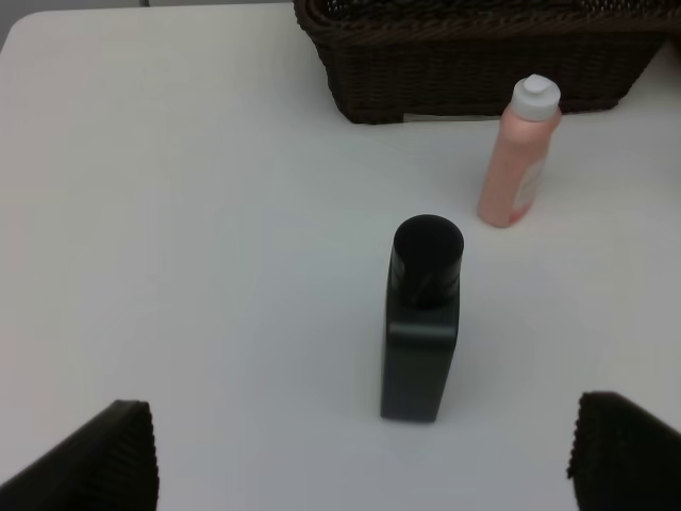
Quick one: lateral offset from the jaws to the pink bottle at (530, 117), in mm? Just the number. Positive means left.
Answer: -107
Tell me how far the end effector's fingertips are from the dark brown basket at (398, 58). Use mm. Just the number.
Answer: 390
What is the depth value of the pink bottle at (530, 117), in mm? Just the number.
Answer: 382
